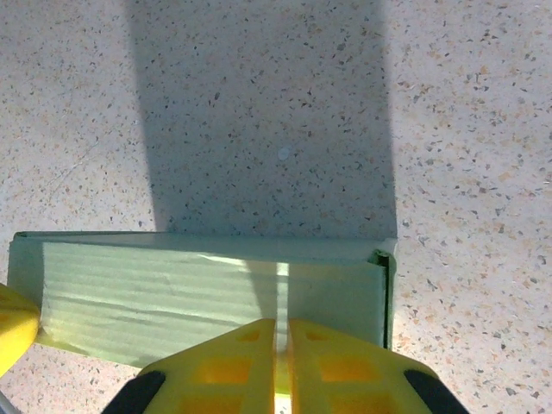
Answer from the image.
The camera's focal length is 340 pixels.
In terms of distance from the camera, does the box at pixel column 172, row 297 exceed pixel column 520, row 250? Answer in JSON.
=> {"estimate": false}
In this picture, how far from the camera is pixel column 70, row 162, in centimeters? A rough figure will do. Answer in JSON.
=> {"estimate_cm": 27}
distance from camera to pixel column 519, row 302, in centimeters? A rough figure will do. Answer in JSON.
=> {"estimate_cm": 16}
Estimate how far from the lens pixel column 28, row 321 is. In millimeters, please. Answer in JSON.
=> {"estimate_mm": 121}
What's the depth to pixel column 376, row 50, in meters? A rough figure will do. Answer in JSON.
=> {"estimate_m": 0.19}
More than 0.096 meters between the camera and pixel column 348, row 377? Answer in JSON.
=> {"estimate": false}
